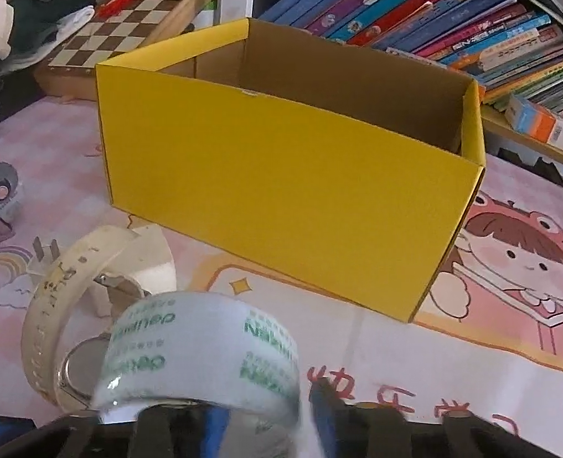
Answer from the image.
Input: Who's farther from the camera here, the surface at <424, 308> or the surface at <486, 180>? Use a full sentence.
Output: Comparing how far the surface at <424, 308> and the surface at <486, 180> are from the camera, the farther is the surface at <486, 180>.
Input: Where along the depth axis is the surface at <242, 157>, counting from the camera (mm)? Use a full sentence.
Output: The surface at <242, 157> is at a depth of 233 millimetres.
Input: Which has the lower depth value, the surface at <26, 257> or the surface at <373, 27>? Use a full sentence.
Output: Of the surface at <373, 27> and the surface at <26, 257>, the one nearer the lens is the surface at <26, 257>.
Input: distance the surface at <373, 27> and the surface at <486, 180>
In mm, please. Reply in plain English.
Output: Straight-line distance, the surface at <373, 27> to the surface at <486, 180>: 281 millimetres.
